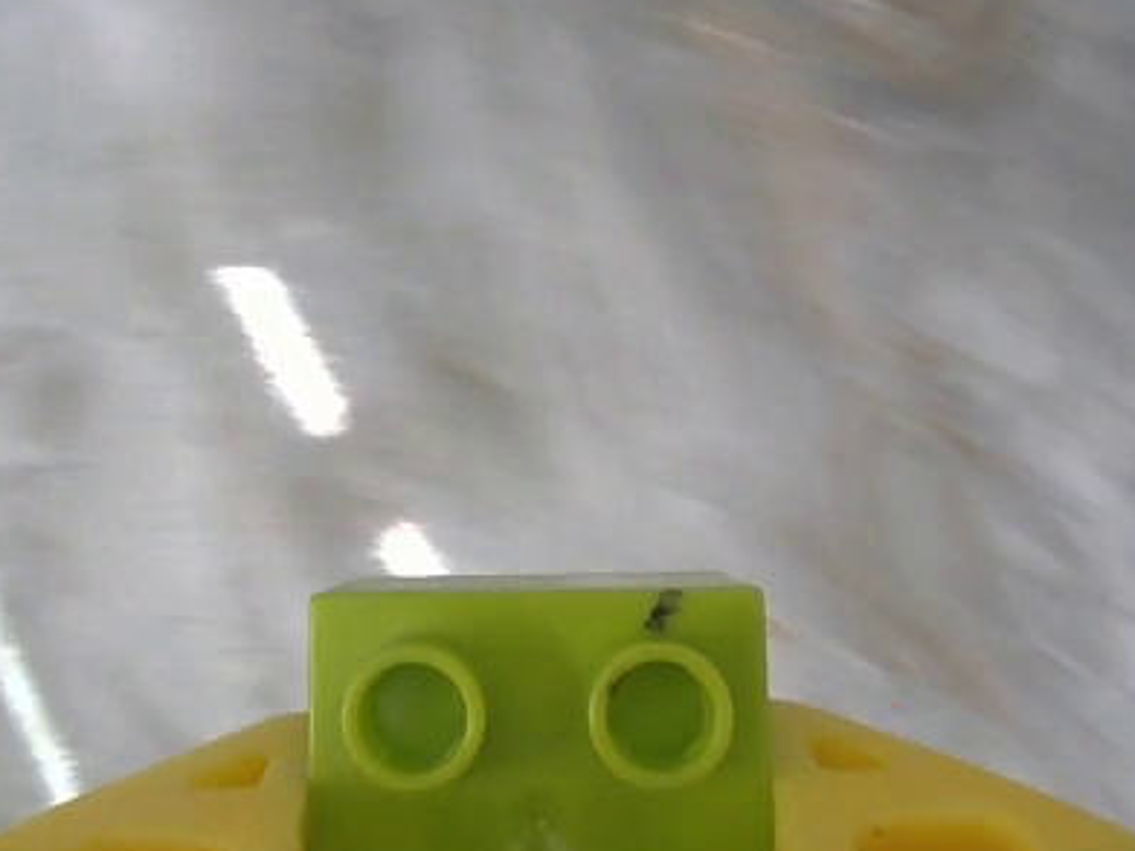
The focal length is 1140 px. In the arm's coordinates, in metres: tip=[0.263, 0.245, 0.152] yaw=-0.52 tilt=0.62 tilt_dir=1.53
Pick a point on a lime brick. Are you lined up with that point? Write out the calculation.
Lime brick: pixel (541, 800)
Spot straight below the gripper: (536, 767)
Error right in the picture ≈ 0.006 m
Error up in the picture ≈ 0.002 m
Picture right, in the arm's axes = (cos(yaw), sin(yaw)) = (cos(-0.52), sin(-0.52)) = (0.868, -0.497)
Picture up, in the arm's axes = (-sin(yaw), cos(yaw)) = (0.497, 0.868)
Move = error right × picture right + error up × picture up = 0.006 × (0.868, -0.497) + 0.002 × (0.497, 0.868) = (0.006, -0.001) m
Goal = tip + move = (0.263, 0.245) + (0.006, -0.001) = (0.269, 0.244) m
Distance to move = √(0.006² + (-0.001)²) = 0.006 m
Lined up (within 0.02 m)? 0.006 < 0.02, so yes
